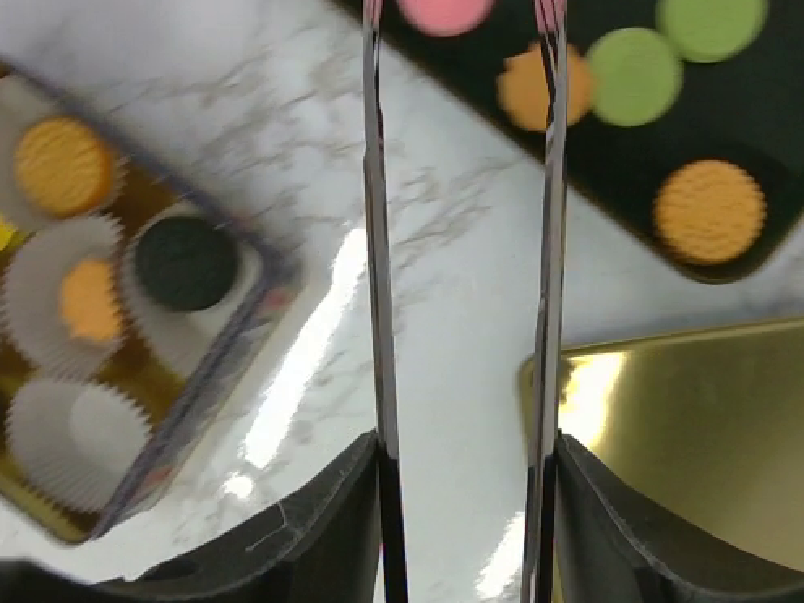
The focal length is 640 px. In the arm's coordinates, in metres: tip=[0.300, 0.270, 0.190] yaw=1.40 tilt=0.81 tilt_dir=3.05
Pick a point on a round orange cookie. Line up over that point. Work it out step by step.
Round orange cookie: at (89, 305)
Where the gripper would land: (496, 384)
Offset right in the image: about -0.204 m
Offset up in the image: about 0.042 m
Image right, in the arm's axes = (cos(yaw), sin(yaw)) = (cos(1.40), sin(1.40)) = (0.170, 0.985)
Image up, in the arm's axes = (-sin(yaw), cos(yaw)) = (-0.985, 0.170)
Move = offset right * image right + offset up * image up = -0.204 * (0.170, 0.985) + 0.042 * (-0.985, 0.170) = (-0.076, -0.194) m
Target = tip + move = (0.300, 0.270) + (-0.076, -0.194) = (0.224, 0.076) m
Distance to move = sqrt((-0.076)^2 + (-0.194)^2) = 0.208 m
Lined up before moving (within 0.02 m)? 0.208 >= 0.02, so no
